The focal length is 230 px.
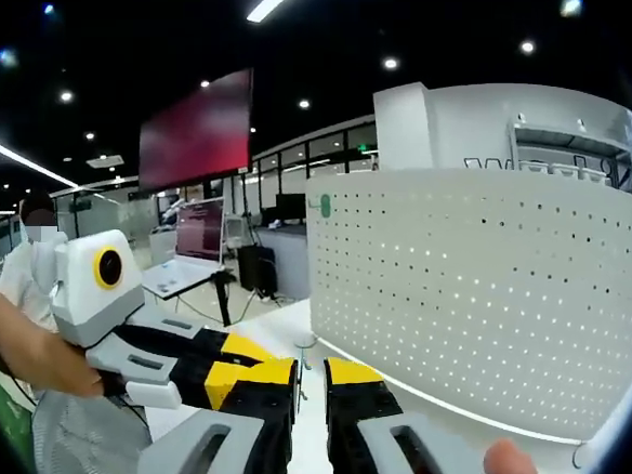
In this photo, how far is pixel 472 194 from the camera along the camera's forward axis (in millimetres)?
232

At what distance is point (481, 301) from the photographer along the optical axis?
0.762ft

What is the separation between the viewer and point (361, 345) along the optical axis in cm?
40.6

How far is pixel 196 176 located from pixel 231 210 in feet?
17.509

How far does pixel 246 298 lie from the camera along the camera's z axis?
8.502ft

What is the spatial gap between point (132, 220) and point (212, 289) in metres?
3.444

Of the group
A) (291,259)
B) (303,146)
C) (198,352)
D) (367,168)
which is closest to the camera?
(198,352)

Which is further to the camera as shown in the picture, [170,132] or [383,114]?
[383,114]

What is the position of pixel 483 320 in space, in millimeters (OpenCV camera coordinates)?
(223, 106, 229)

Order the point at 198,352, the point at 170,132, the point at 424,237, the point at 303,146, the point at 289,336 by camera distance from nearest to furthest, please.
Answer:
the point at 198,352, the point at 424,237, the point at 289,336, the point at 170,132, the point at 303,146

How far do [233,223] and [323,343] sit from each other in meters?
4.902

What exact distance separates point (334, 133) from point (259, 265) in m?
2.987

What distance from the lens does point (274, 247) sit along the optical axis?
8.556 ft

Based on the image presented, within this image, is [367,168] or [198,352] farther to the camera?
[367,168]

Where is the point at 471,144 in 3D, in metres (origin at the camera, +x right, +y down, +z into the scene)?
(1.763, -1.085, 2.015)

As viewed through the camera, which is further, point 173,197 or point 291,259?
point 173,197

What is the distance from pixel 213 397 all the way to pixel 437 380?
1.145 feet

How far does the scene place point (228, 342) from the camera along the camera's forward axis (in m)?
0.127

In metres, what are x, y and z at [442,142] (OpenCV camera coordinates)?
(1.511, -1.161, 2.287)

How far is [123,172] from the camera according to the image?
13.487 feet

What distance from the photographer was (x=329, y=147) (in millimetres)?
4304

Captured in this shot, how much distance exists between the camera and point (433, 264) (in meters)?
0.286

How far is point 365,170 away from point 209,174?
10.994 ft
